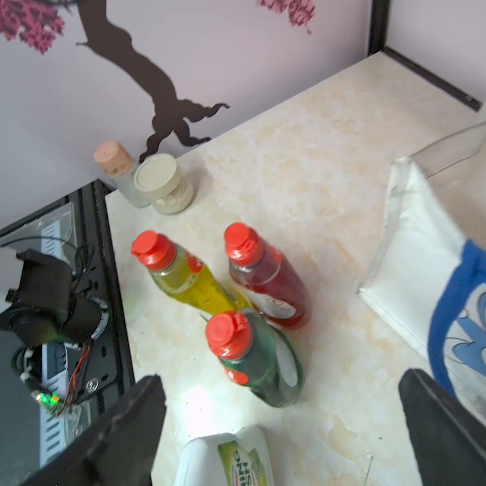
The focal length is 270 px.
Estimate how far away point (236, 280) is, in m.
0.255
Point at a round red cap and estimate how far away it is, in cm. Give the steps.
Pixel: (243, 241)
Endpoints: (233, 223), (251, 264)
Size in the image = sqrt((251 - 233)^2 + (264 - 223)^2) = 45 px
True size ≈ 3.4 cm
Distance = focal length * true size / size in the image = 270 * 3.4 / 45 = 20.4 cm
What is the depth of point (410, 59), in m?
0.636
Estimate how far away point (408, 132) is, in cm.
51.7
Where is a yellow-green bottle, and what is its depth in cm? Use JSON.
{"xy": [181, 276], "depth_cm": 25.4}
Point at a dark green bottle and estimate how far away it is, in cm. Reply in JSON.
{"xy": [251, 348], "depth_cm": 20.0}
